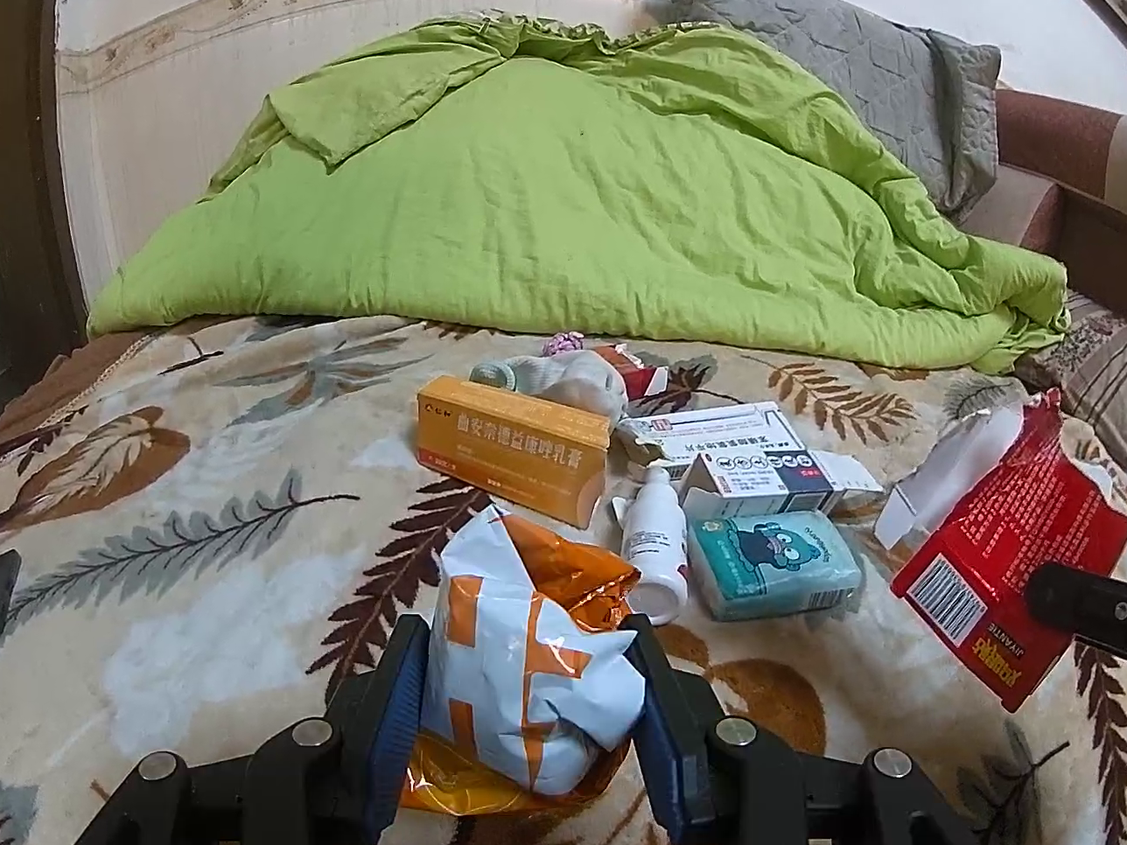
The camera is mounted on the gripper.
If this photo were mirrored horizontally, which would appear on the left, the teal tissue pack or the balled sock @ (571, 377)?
The teal tissue pack
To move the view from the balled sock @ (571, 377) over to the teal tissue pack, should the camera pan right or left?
Right
